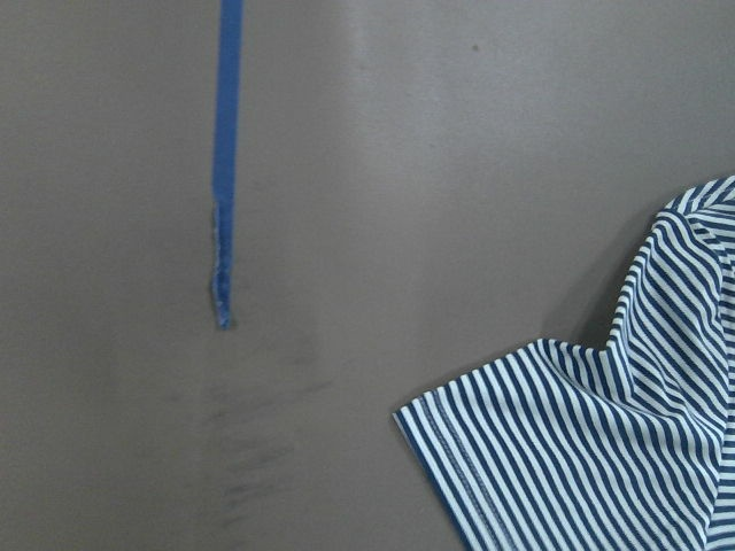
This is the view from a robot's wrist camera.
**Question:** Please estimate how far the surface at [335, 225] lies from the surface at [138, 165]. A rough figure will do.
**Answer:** approximately 90mm

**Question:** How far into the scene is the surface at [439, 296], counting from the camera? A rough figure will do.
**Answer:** approximately 254mm

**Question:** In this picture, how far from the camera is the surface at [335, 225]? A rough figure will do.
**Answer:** approximately 248mm

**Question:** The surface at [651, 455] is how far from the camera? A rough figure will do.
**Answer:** approximately 254mm

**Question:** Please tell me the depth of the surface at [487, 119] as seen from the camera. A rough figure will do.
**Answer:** approximately 268mm

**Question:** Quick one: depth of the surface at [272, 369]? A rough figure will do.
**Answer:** approximately 236mm

